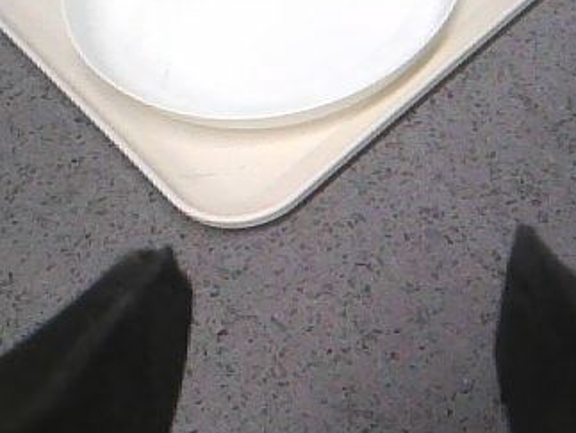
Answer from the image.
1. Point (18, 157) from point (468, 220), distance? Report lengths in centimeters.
18.8 centimetres
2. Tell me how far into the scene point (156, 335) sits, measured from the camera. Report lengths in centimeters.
11.1 centimetres
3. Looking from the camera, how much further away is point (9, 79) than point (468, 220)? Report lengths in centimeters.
7.1 centimetres
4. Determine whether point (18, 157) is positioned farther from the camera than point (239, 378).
yes
